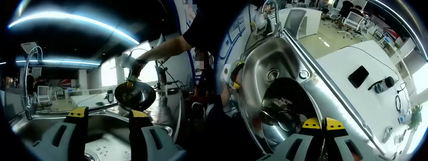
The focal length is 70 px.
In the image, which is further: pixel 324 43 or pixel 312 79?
pixel 324 43

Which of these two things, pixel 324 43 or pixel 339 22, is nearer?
pixel 324 43

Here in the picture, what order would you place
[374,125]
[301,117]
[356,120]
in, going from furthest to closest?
[374,125]
[356,120]
[301,117]

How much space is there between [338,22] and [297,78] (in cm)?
359.2

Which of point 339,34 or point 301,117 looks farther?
point 339,34

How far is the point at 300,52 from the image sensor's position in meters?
0.30

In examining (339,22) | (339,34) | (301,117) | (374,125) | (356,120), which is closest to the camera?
(301,117)

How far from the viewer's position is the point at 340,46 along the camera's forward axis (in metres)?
1.70

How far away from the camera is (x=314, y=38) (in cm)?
162.6

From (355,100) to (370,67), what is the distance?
0.29 metres

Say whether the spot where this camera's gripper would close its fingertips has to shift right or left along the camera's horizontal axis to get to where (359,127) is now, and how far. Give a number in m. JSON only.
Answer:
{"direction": "right", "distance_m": 0.126}

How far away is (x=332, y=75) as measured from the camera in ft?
1.08

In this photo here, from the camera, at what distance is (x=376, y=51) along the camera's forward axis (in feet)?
1.96

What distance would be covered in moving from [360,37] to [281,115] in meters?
3.52

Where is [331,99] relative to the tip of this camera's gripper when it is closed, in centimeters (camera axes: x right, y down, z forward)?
(1.2, 0.4, 11.0)

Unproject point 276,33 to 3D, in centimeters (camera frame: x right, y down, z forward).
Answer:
(-30.4, -30.9, 28.0)

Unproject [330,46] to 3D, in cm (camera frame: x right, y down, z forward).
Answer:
(15.6, -91.9, 162.0)

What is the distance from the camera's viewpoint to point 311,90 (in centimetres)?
23.8

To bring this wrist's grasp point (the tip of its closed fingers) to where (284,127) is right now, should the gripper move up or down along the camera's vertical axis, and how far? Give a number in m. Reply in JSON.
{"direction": "down", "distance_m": 0.059}

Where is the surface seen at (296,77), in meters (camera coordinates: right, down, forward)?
(-0.110, -0.020, 0.256)

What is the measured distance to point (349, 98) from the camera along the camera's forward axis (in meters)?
0.30

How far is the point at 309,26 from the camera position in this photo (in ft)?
4.36

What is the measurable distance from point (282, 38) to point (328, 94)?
0.45 metres

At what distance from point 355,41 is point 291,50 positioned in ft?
8.29

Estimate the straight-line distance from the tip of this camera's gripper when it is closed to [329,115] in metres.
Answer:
0.10

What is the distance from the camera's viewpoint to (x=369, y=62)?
0.45 metres

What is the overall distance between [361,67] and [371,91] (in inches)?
6.31
